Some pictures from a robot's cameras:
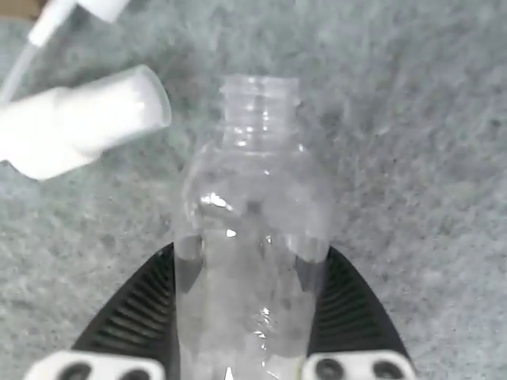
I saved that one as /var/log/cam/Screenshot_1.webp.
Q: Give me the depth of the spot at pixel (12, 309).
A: 13.3 centimeters
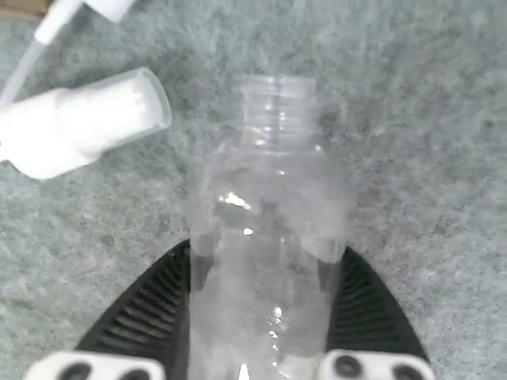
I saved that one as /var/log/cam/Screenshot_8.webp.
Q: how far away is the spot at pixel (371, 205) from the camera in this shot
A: 12.6 centimeters
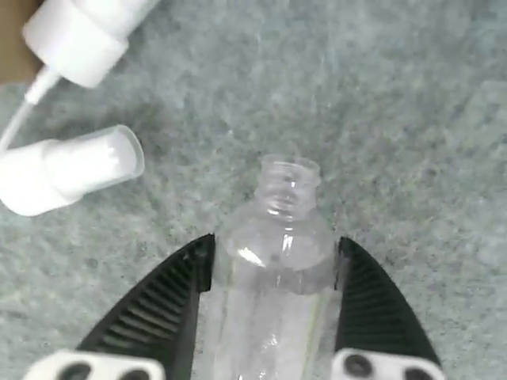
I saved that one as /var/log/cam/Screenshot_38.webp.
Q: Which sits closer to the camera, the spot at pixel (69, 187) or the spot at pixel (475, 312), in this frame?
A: The spot at pixel (69, 187)
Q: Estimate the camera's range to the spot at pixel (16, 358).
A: 15.9 centimeters
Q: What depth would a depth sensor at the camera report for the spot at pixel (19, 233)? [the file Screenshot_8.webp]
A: 12.4 centimeters
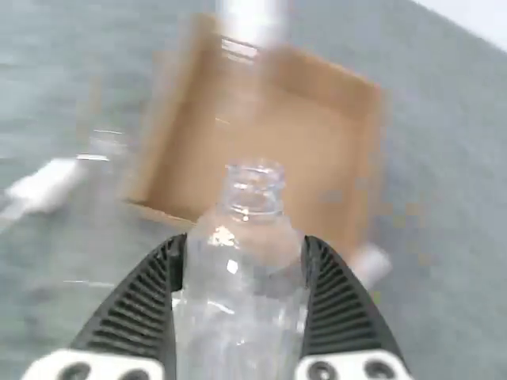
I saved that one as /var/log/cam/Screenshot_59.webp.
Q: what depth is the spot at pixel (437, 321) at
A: 29.4 centimeters
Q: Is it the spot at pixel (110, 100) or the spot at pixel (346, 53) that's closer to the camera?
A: The spot at pixel (110, 100)
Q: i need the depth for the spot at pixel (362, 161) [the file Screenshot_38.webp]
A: 12.9 centimeters
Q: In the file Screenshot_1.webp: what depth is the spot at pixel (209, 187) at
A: 10.8 centimeters
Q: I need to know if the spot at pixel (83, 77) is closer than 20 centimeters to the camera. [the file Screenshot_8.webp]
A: Yes
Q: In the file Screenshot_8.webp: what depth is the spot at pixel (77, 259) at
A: 12.8 centimeters
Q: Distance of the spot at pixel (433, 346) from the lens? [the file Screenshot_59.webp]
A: 28.6 centimeters
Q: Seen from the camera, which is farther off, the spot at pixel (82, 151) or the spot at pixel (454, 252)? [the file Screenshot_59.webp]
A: The spot at pixel (454, 252)
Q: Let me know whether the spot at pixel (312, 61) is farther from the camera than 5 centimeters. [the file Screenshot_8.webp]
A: Yes
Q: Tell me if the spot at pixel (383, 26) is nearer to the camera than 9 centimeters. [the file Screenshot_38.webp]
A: No
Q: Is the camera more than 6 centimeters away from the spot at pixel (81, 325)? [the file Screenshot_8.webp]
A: Yes
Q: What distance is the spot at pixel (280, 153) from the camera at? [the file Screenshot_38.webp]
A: 12.7 centimeters
